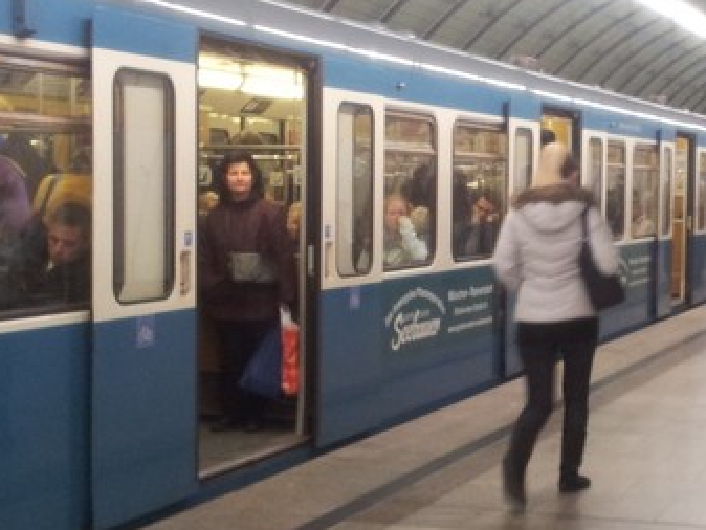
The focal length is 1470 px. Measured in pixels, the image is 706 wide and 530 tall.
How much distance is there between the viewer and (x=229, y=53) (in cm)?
691

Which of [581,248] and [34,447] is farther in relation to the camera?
[581,248]

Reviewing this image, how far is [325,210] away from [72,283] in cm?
222

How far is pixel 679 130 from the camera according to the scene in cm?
1647

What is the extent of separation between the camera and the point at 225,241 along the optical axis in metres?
8.05

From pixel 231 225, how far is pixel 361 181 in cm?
75

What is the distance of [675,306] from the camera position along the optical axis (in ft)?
56.2

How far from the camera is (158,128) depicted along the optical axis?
611 cm

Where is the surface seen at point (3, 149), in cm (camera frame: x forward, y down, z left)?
(534, -41, 123)

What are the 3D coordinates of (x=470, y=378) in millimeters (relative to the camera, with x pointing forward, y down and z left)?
(10017, 776, -803)

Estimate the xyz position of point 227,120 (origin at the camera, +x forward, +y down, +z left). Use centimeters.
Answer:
(879, -85, 73)

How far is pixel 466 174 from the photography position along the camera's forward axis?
9866 millimetres

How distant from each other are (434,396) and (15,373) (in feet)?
14.5

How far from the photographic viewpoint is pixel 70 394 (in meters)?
5.67

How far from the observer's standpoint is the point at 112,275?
19.2 feet

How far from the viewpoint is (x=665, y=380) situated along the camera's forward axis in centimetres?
1083

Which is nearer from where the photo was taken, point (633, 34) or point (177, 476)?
point (177, 476)

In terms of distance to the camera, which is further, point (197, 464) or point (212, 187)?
point (212, 187)

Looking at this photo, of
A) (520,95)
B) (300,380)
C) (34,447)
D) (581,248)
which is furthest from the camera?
(520,95)

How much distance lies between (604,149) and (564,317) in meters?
6.83

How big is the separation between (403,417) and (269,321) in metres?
1.26

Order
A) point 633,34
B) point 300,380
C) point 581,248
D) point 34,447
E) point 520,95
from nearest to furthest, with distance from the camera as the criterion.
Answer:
point 34,447
point 581,248
point 300,380
point 520,95
point 633,34

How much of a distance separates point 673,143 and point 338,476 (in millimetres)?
9879
